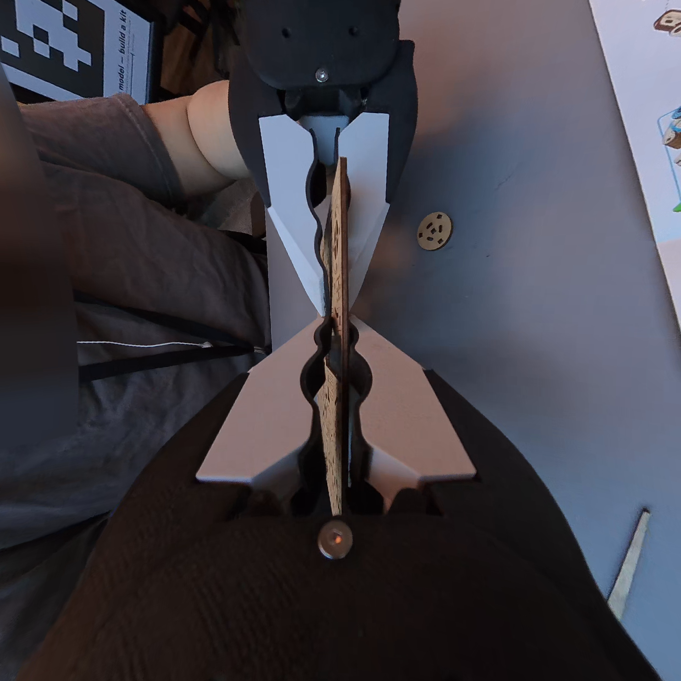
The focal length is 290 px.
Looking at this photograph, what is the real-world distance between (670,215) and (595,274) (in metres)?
0.032

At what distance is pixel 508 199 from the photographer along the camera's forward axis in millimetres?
169

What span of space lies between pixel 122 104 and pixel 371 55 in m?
0.329

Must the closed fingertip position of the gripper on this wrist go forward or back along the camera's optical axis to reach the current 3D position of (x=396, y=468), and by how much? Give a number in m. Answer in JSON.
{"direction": "back", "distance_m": 0.087}

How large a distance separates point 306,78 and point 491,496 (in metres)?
0.177

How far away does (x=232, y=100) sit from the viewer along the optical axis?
13.7 cm

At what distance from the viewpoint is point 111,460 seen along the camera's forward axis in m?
0.273

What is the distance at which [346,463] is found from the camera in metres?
0.114

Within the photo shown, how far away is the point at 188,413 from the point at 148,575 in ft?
1.003

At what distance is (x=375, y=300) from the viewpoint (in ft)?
0.790

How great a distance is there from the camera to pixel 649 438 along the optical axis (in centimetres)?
12.8

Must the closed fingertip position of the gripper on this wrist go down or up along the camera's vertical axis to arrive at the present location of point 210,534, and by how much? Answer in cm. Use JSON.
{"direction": "down", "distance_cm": 4.8}

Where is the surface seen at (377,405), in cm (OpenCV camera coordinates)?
(1.1, 1.9, 8.2)

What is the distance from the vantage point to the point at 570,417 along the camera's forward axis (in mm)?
148

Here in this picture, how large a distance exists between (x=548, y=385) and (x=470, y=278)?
77 mm

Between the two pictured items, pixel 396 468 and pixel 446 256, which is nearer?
pixel 396 468

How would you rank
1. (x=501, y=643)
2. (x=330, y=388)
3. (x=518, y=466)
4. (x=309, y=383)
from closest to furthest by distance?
(x=501, y=643) < (x=518, y=466) < (x=309, y=383) < (x=330, y=388)

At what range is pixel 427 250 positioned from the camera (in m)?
0.205

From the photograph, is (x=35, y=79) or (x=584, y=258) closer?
(x=584, y=258)

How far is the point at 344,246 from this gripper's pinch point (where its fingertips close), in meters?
0.044

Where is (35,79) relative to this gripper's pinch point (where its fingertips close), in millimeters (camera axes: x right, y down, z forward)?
(-552, -460, 366)

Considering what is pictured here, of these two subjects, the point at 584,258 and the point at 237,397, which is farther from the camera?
the point at 584,258

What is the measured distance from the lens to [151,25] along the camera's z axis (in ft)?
1.883

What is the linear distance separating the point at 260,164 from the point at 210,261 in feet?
0.793

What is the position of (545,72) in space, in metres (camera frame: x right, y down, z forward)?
(0.112, -0.146, 0.156)

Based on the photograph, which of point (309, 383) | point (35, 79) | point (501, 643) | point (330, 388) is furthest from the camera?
point (35, 79)

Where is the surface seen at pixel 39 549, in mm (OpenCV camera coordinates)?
(-251, 174, 238)
